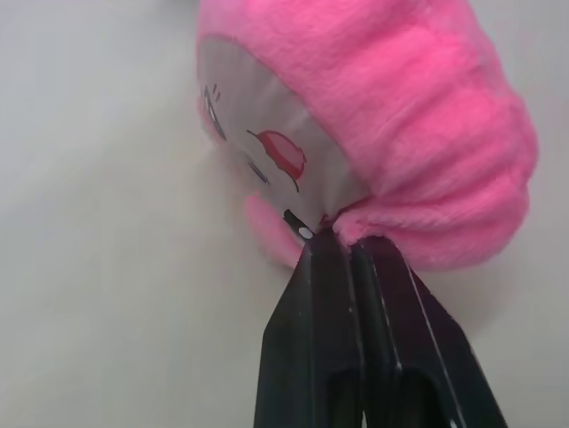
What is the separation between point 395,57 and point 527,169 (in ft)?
0.12

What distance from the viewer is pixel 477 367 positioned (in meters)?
0.06

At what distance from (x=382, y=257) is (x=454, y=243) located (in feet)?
0.06

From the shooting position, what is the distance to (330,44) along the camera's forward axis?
0.07 metres

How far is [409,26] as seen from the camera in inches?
2.90

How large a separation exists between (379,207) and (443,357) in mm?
32

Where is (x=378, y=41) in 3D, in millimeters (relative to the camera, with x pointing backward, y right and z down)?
(-73, 17, -31)

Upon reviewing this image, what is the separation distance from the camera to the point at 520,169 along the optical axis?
80mm

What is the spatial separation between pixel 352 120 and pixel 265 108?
0.068 feet

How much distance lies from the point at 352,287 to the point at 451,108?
0.04m

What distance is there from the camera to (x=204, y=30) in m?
0.09

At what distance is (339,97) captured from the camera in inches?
2.88

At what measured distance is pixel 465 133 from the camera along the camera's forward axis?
74 mm

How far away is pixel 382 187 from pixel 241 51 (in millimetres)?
38

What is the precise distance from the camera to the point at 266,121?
88mm

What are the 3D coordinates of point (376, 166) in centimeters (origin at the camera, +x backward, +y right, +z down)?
(-7.5, 1.7, -0.9)

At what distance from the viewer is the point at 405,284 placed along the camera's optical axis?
0.07m

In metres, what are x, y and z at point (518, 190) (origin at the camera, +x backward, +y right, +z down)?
(-0.080, 0.047, -0.005)
